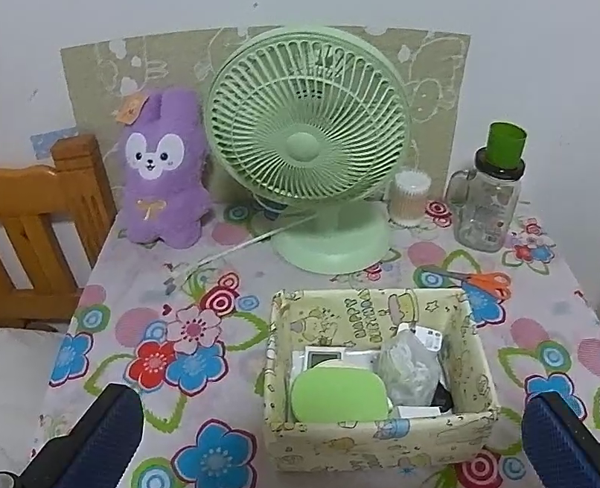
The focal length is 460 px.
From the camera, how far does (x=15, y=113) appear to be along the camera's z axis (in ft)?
2.05

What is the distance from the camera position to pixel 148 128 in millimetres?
605

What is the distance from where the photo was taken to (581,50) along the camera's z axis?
1.902 ft

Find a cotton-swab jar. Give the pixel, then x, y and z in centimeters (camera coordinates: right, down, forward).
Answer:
(412, 199), at (16.5, -6.6, 66.1)

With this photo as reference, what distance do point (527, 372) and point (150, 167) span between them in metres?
0.56

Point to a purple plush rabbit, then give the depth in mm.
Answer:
(164, 173), 607 mm

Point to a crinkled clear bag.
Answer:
[406,366]

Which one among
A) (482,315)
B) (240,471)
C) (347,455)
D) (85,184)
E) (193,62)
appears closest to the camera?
(347,455)

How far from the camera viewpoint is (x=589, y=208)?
0.78 m

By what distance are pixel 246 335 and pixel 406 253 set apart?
25.9cm

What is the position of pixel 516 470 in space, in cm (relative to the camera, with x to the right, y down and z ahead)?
(21.5, 22.8, 38.3)

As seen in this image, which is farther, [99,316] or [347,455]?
[99,316]

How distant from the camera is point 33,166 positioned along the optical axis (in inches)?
26.09

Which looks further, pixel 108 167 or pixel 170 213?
pixel 108 167

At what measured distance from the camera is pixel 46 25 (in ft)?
1.78

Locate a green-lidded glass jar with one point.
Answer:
[492, 199]

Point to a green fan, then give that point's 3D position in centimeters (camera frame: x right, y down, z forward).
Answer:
(310, 139), at (0.9, -10.3, 44.4)

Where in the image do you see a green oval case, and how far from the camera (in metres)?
[339,396], 0.415 metres

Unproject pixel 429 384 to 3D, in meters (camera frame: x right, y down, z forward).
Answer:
(0.119, 0.130, 0.398)

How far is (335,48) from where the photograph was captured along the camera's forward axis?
396mm

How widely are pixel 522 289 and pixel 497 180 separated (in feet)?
0.51

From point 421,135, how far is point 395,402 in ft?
1.42

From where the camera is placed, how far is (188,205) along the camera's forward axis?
63.4cm
